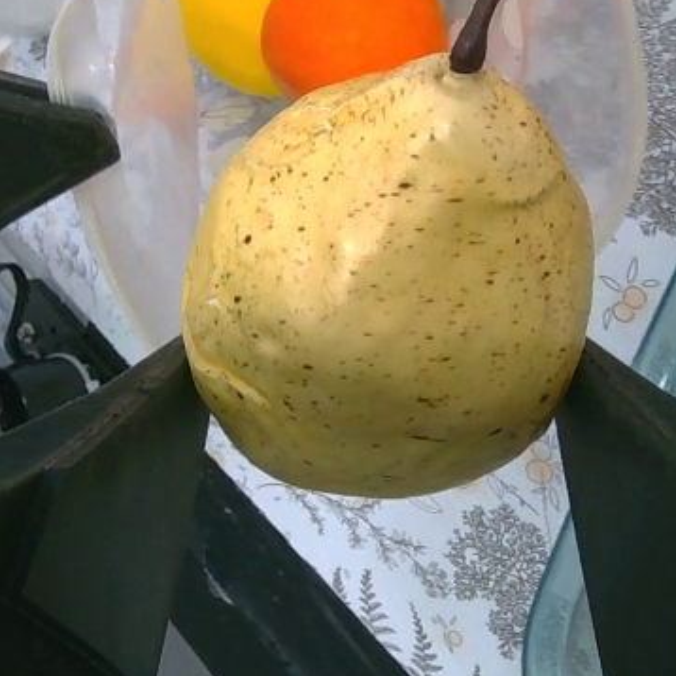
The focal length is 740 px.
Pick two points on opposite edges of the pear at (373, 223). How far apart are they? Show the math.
True span ≈ 6.2 cm
Opposite edges: (189, 258), (577, 186)
Span in pixels = sqrt((577 - 189)^2 + (258 - 186)^2) = 395 px
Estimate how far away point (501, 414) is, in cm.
11.2
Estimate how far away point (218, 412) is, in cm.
12.2
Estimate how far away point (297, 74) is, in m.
0.30
